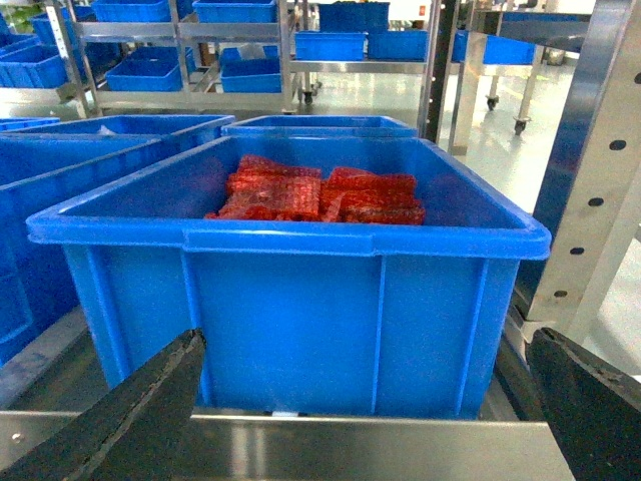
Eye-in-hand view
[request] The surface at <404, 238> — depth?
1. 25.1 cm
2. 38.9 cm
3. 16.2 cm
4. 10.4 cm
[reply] 1
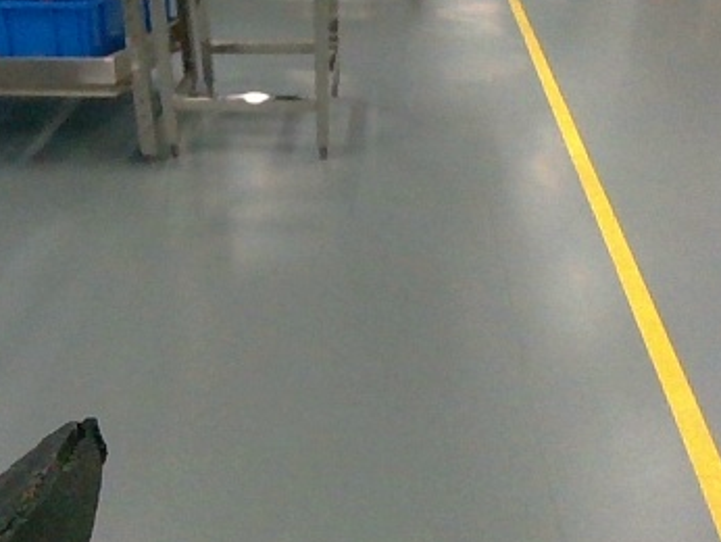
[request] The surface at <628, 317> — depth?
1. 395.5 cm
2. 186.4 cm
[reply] 2
